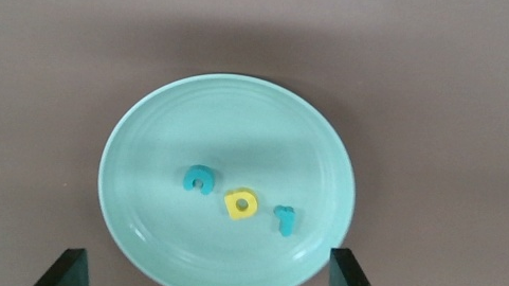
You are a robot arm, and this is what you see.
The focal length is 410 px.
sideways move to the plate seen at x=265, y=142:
Right by 3.3 centimeters
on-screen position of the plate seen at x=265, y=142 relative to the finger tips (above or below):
Above
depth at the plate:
32.4 centimeters
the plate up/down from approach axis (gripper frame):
Up by 1.6 centimeters
